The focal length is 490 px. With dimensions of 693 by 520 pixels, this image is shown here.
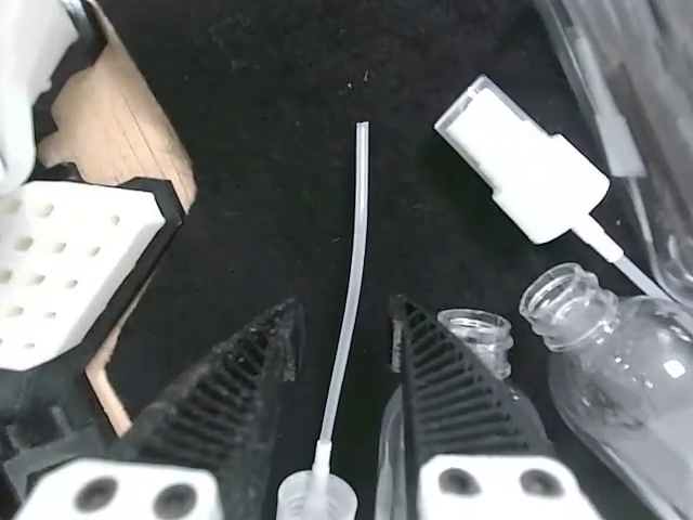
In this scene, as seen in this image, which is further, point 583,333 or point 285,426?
point 285,426

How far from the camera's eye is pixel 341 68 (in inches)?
5.38

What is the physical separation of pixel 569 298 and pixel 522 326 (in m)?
0.029

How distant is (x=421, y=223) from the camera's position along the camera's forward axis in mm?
141

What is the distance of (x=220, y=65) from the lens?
138 mm

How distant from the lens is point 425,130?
0.138 meters

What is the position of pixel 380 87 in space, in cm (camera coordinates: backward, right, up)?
(-13.7, 1.1, 4.7)

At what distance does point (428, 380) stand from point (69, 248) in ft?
0.320

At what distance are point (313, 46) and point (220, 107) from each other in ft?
0.103

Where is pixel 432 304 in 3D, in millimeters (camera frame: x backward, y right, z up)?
(-145, 27, -15)

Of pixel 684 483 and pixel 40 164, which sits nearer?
pixel 684 483

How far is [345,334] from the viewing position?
0.147 metres

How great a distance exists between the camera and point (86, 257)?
13.0 cm

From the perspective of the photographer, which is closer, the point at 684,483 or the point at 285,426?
the point at 684,483

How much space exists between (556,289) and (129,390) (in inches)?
5.01

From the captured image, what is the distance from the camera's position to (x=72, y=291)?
0.131m

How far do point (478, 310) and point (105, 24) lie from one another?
0.133 metres

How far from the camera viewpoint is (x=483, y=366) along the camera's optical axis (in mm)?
103

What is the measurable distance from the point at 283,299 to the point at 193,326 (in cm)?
2.9

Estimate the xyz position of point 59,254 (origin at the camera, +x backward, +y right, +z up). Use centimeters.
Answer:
(-13.0, -7.4, 0.0)

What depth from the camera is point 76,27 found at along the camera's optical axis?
13.5 cm
